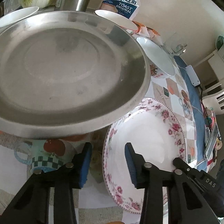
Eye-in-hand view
From this vantage point, how far off is the surface at (135, 195) in centimeters? Leave out the unit. 11.1
From this vantage point, how far off is the surface at (61, 111) in centimeters? Leave out the unit. 9.3
From this vantage point, how far off is the large steel plate @ (59, 68) in centimeters? Leave out the unit. 11.0
From this vantage point, how far off is the surface at (149, 95) in centimeters? Leave out the unit. 20.9
From this vantage point, how far off is the surface at (26, 75) in centimeters? Leave out the unit. 8.7
From this vantage point, how far off is the surface at (139, 90) in centimeters? Leave out the unit. 9.8
